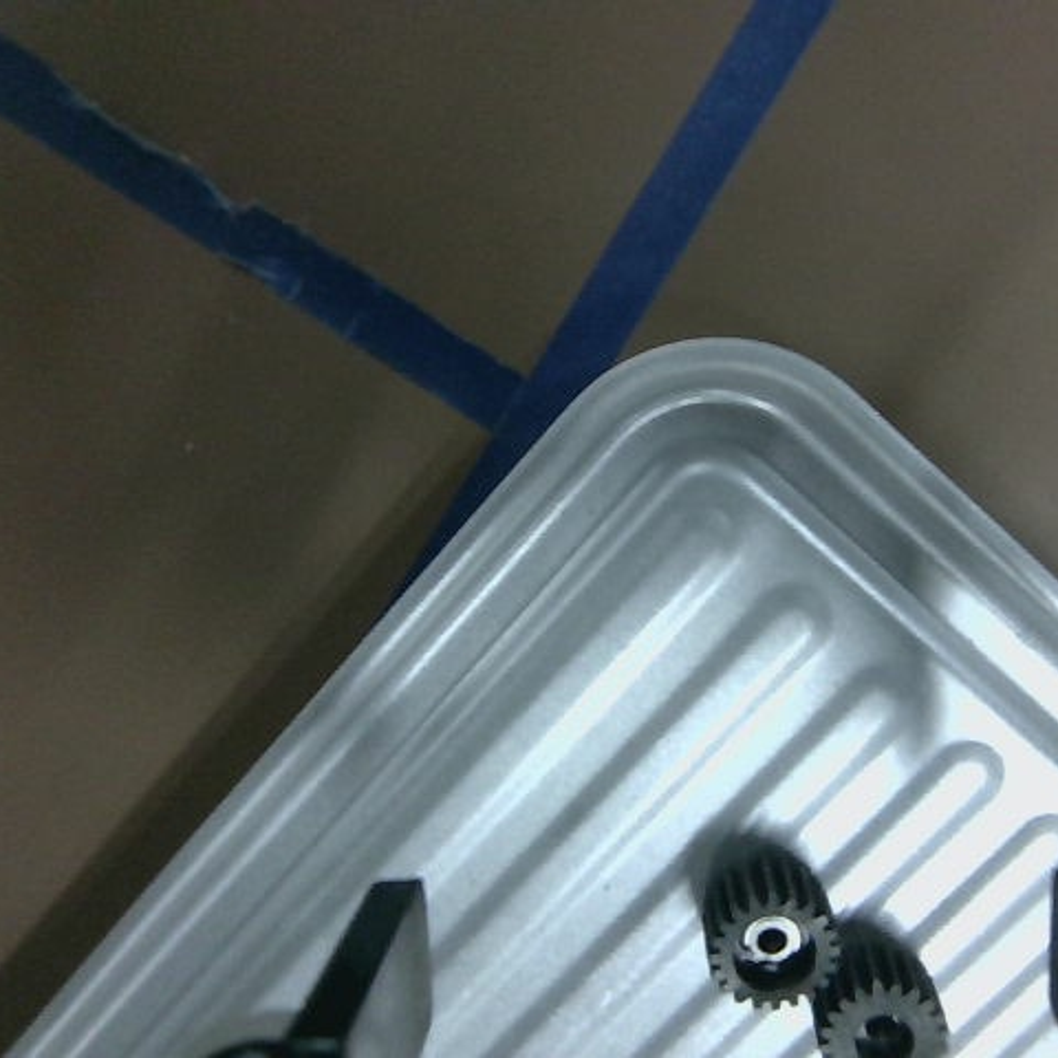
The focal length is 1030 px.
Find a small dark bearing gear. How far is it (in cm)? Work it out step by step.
Pixel: (772, 937)
Opposite edges: (706, 940), (829, 913)
Size in the image = √((829 - 706)² + (940 - 913)²) = 126 px
Actual size ≈ 2.0 cm
Depth = focal length × actual size / size in the image = 1030 × 2.0 / 126 = 16.3 cm
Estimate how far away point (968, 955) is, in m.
0.179
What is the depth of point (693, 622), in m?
0.164
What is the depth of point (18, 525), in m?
0.158
